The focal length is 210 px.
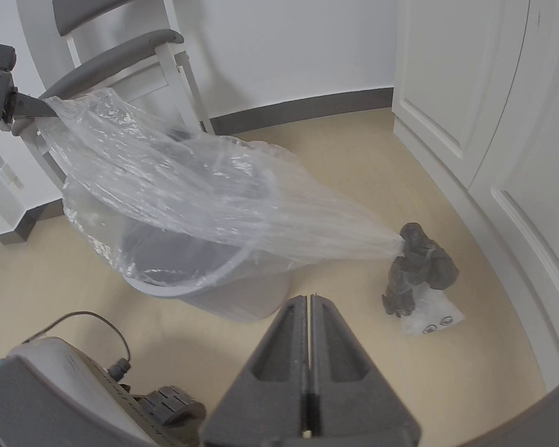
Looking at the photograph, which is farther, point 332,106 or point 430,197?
point 332,106

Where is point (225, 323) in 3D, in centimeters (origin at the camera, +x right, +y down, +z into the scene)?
(-10.8, 19.8, 40.5)

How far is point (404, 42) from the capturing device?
1.237 feet

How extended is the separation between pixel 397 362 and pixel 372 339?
0.195 ft

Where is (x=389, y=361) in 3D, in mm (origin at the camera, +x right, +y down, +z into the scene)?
(174, 238, 299)

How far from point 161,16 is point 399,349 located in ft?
3.572

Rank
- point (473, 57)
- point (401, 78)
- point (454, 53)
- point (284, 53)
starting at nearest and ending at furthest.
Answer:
1. point (473, 57)
2. point (454, 53)
3. point (401, 78)
4. point (284, 53)

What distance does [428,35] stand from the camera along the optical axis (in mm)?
285

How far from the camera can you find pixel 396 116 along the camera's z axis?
587 millimetres

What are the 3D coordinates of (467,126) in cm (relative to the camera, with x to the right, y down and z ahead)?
(36.7, -18.0, 29.1)

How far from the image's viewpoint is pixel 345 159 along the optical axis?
0.614m

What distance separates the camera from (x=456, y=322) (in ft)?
0.882

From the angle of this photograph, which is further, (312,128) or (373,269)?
(312,128)

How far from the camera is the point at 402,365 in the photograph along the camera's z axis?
289 mm

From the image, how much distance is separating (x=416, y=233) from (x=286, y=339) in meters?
0.265

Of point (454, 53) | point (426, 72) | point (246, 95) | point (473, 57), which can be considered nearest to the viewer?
point (473, 57)

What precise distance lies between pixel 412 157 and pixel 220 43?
2.480 ft

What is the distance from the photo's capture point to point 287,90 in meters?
0.718

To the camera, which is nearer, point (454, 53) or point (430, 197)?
point (454, 53)

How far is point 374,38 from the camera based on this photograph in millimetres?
543

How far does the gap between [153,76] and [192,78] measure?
1.213 feet

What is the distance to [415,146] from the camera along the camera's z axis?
0.528m

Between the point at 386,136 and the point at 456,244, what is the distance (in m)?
0.452
